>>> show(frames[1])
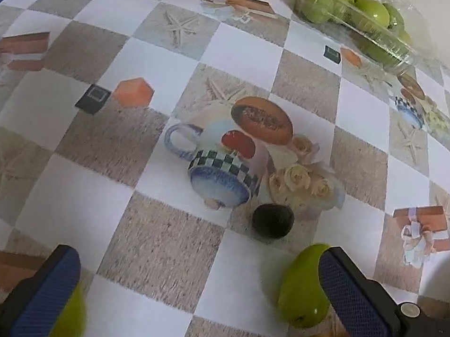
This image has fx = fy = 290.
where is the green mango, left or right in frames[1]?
Left.
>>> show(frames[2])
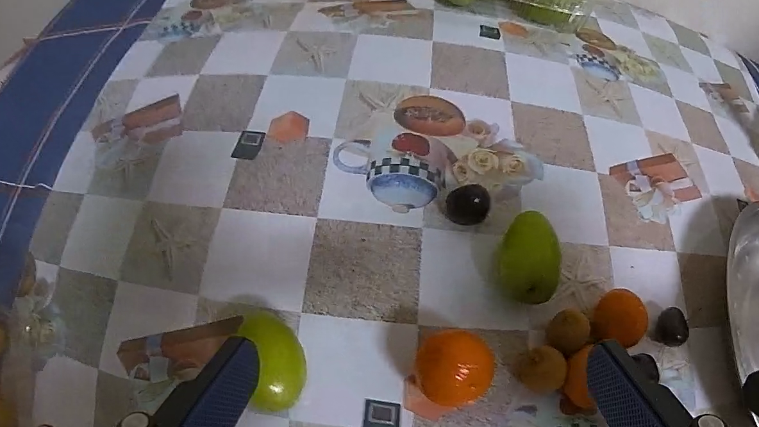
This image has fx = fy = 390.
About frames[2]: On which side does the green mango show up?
Right.
